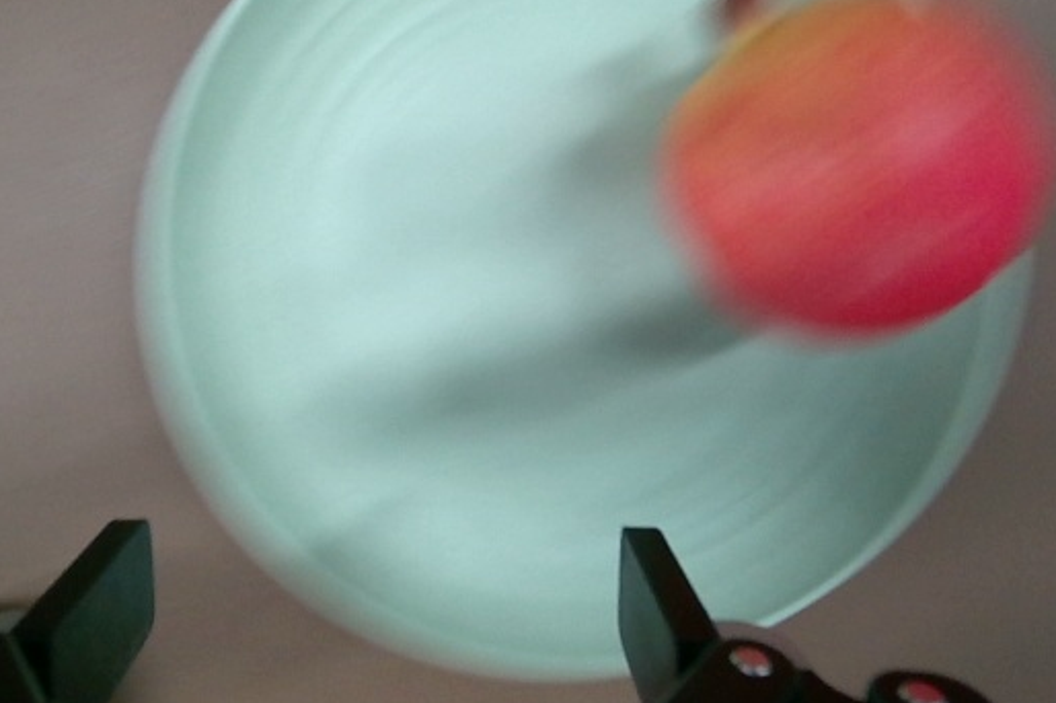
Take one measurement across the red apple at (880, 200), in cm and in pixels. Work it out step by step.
Physical size: about 7.0 cm
Edges: (797, 11), (933, 318)
Size in the image = sqrt((933 - 797)^2 + (318 - 11)^2) = 336 px
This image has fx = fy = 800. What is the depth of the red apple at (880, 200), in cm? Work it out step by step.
Depth = focal length * physical size / size in the image = 800 * 7.0 / 336 = 16.7 cm
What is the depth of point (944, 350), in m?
0.22
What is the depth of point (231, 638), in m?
0.26
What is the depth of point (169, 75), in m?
0.23
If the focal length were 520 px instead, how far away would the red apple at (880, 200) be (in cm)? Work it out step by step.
Depth = focal length * physical size / size in the image = 520 * 7.0 / 336 = 10.8 cm
